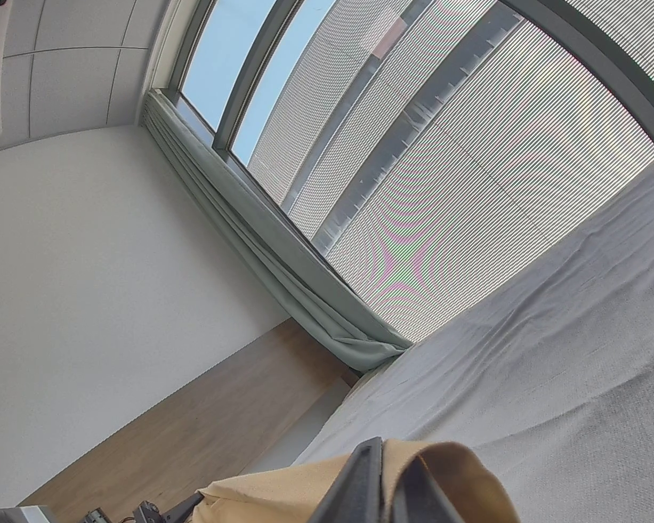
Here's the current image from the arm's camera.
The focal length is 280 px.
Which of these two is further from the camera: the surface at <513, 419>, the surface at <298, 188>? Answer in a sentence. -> Between the surface at <513, 419> and the surface at <298, 188>, the more distant from the lens is the surface at <298, 188>.
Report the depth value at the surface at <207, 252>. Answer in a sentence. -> The estimated depth of the surface at <207, 252> from the camera is 152 centimeters.
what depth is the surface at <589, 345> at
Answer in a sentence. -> The depth of the surface at <589, 345> is 22 centimeters.
